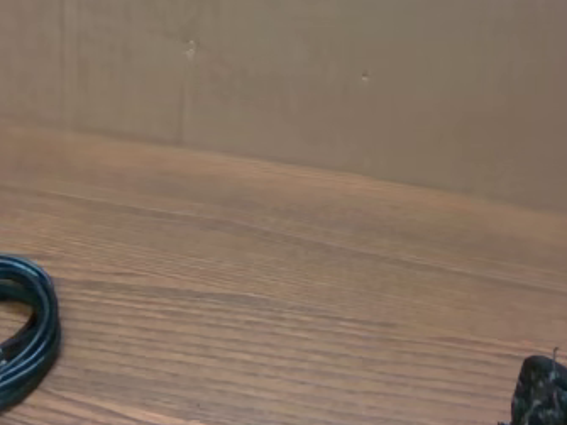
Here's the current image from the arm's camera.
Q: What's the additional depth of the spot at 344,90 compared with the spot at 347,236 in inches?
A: 3.4
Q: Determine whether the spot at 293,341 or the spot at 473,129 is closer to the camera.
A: spot at 293,341
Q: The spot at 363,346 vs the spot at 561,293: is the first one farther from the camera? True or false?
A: False
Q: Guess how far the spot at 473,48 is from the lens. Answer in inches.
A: 22.1
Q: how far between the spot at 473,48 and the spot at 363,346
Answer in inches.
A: 13.5
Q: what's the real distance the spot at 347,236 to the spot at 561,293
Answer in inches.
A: 7.2
